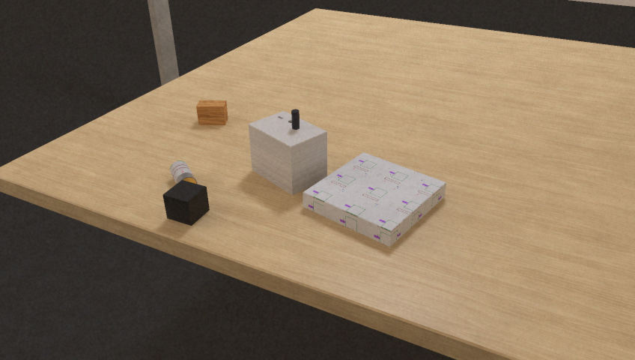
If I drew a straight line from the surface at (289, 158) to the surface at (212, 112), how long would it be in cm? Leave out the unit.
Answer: 26
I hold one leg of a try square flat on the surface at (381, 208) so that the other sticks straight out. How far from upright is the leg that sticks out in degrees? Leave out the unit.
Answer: 0
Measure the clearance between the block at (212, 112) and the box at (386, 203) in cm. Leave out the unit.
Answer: 26
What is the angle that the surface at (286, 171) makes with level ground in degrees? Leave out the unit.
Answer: 90
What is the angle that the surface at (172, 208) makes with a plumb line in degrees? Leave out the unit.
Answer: 0
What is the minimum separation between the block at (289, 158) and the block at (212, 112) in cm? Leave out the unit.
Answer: 15
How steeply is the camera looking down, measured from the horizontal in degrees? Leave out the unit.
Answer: 32
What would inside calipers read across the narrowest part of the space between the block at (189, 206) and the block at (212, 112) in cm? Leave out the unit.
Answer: 24
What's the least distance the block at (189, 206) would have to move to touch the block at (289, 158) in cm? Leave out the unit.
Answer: 10
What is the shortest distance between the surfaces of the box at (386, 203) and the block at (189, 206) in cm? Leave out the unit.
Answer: 12
